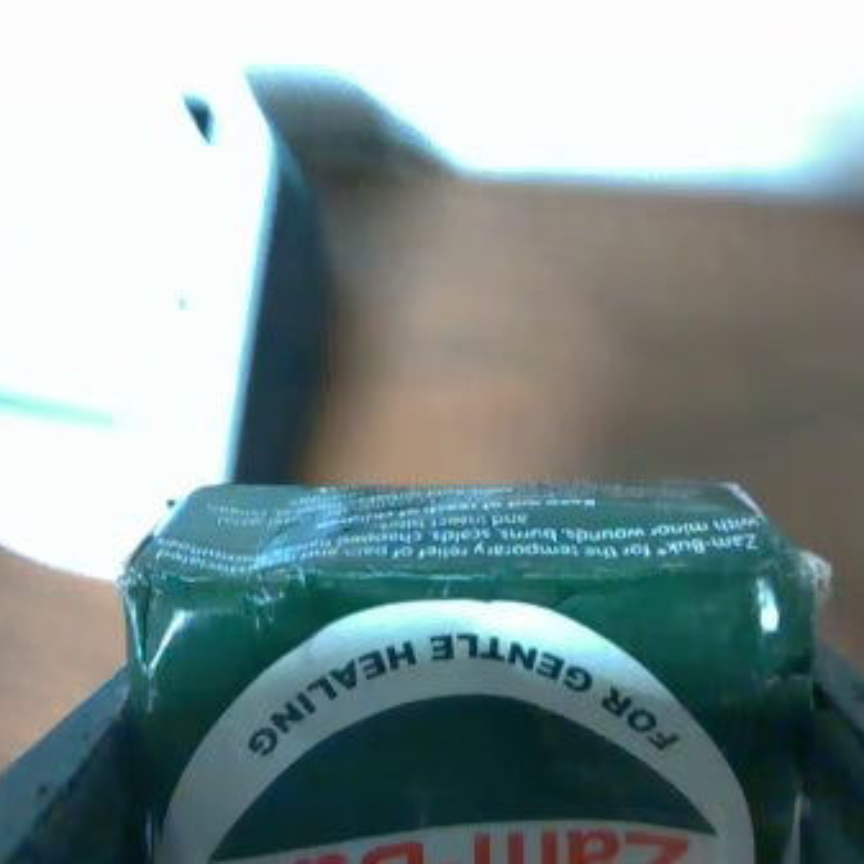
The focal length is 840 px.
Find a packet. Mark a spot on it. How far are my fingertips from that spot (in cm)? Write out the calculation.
Where the fingertips would meet: pixel (431, 704), depth ≈ 9.5 cm
Packet: pixel (467, 675), depth ≈ 7.1 cm
Ahead = object depth - fingertip depth = 7.1 - 9.5 = -2.4 cm
Right of the fingertips ≈ 0.3 cm
Down from the fingertips ≈ -1.1 cm
Distance = sqrt(ahead^2 + right^2 + down^2) = sqrt((-2.4)^2 + 0.3^2 + (-1.1)^2) = 2.7 cm
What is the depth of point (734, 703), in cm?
7.2
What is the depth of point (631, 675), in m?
0.072
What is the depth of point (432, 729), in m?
0.072
